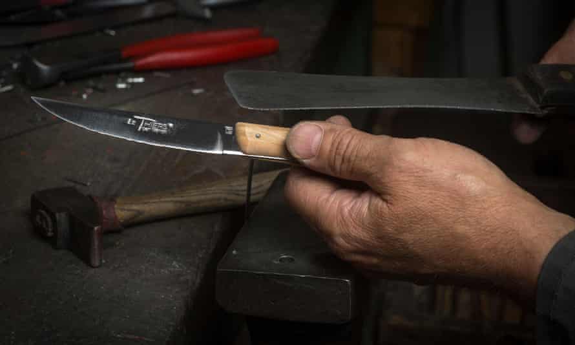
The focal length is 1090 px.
**Question:** How far is it from the knife at pixel 177,132 over to pixel 199,235? Tell me briefly.
**Answer:** Looks like 101 millimetres.

**Question:** How far is the wooden hammer handle at pixel 191,199 located from the hammer at pixel 121,212? Tell me briefly.
**Answer:** approx 52 millimetres

**Question:** Camera distance of the wooden hammer handle at pixel 191,199? Tell me briefly.
**Answer:** It's 768 millimetres away.

**Question:** I'd like the distance from the camera to the hammer. Tell me briefly.
**Answer:** Around 746 millimetres.

**Question:** Please report the distance between the lens and the knife at pixel 177,132. Tell me briefly.
**Answer:** Maybe 687 millimetres.

**Question:** Depth to pixel 87,151, please. Tell me briefly.
**Answer:** Its depth is about 872 millimetres.

